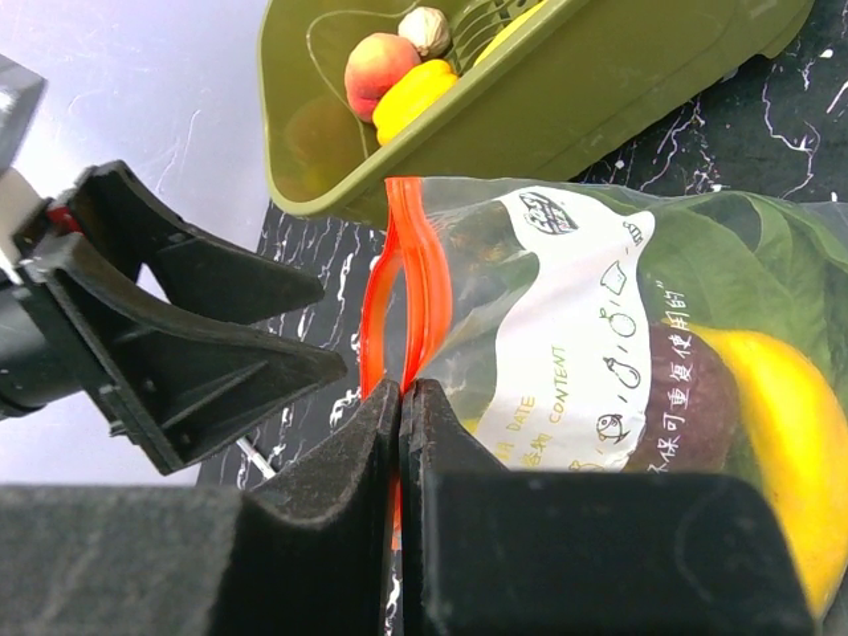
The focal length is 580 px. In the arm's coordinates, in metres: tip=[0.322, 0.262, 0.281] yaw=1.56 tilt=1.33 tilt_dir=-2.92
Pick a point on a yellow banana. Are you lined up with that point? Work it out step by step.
Yellow banana: pixel (799, 433)
Spot straight below the gripper: (728, 468)
Error right in the image ≈ 0.060 m
Error up in the image ≈ 0.000 m
Image right, in the arm's axes = (cos(yaw), sin(yaw)) = (cos(1.56), sin(1.56)) = (0.011, 1.000)
Image up, in the arm's axes = (-sin(yaw), cos(yaw)) = (-1.000, 0.011)
Move = error right × image right + error up × image up = 0.060 × (0.011, 1.000) + 0.000 × (-1.000, 0.011) = (0.001, 0.060) m
New position = tip + move = (0.322, 0.262) + (0.001, 0.060) = (0.323, 0.322) m
Distance to move = √(0.001² + 0.060²) = 0.060 m
Lined up (within 0.02 m)? 0.060 ≥ 0.02, so no
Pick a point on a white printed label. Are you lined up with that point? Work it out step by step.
White printed label: pixel (561, 420)
Spot straight below the gripper: (728, 468)
Error right in the image ≈ 0.018 m, ignoring height (the point only appears left of the landing spot because of the viewpoint)
Error up in the image ≈ -0.004 m
Image right, in the arm's axes = (cos(yaw), sin(yaw)) = (cos(1.56), sin(1.56)) = (0.011, 1.000)
Image up, in the arm's axes = (-sin(yaw), cos(yaw)) = (-1.000, 0.011)
Move = error right × image right + error up × image up = 0.018 × (0.011, 1.000) + (-0.004) × (-1.000, 0.011) = (0.004, 0.018) m
New position = tip + move = (0.322, 0.262) + (0.004, 0.018) = (0.326, 0.280) m
Distance to move = √(0.004² + 0.018²) = 0.018 m
Lined up (within 0.02 m)? 0.018 < 0.02, so yes
